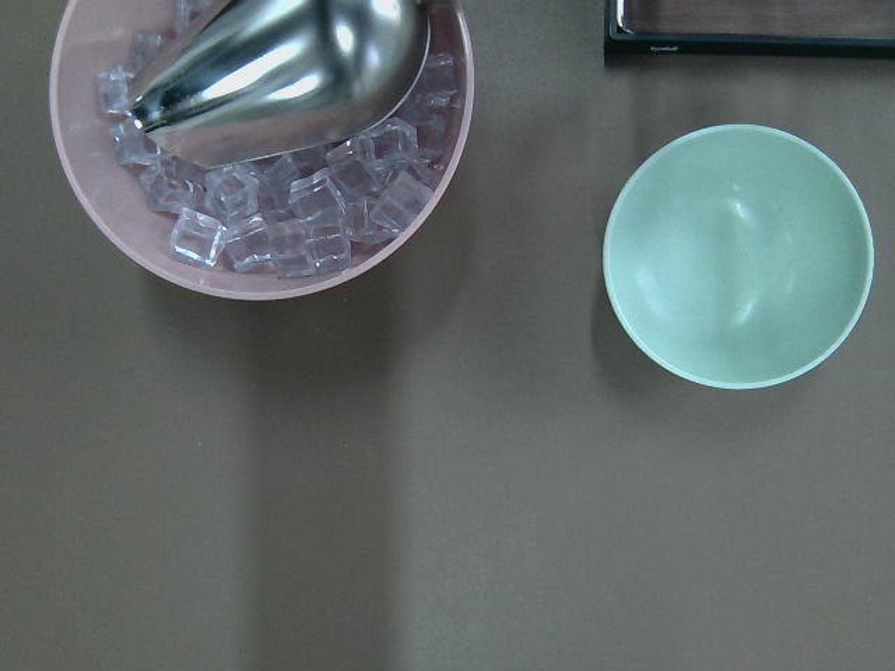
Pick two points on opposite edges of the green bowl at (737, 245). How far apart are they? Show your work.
True size ~ 13.6 cm
Opposite edges: (739, 126), (739, 387)
Size in pixels = 387 - 126 = 261 px
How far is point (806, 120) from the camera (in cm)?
38.6
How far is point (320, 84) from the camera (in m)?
0.293
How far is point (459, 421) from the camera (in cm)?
39.1
